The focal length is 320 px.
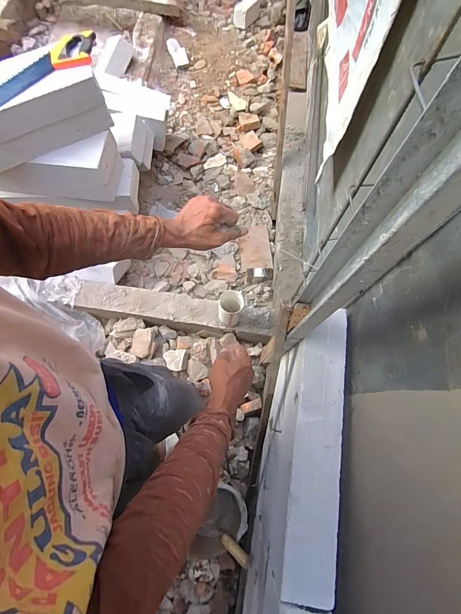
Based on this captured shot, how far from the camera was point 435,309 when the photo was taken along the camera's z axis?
1.514 feet

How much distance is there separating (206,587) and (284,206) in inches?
68.33

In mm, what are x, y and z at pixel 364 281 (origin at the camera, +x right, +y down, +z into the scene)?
(162, -32, 385)

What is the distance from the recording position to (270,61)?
91.02 inches

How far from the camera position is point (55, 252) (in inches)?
16.83

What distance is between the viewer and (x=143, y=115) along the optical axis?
5.321 ft

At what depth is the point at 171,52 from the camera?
2225mm

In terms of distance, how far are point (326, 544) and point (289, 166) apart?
1.741m

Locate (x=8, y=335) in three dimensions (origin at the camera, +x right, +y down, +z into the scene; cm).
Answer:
(-19.5, 2.5, 27.9)

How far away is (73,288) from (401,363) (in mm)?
1460

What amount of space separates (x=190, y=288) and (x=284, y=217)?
0.634 metres

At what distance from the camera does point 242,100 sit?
2.134m

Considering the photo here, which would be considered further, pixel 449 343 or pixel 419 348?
pixel 419 348

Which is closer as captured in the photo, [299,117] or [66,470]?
[66,470]

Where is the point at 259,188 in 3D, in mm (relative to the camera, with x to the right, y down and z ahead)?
(178, -736, 1966)

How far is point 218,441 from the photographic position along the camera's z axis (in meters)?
0.434

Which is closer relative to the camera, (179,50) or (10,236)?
(10,236)

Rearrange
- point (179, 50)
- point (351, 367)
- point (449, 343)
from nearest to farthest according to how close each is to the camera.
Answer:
point (449, 343), point (351, 367), point (179, 50)

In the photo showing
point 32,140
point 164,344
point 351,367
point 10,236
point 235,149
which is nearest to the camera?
point 10,236

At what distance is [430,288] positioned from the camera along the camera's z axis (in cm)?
47.8

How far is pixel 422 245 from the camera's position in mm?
504

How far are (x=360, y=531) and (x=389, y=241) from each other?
644 millimetres

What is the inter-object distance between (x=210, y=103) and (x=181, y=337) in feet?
5.325
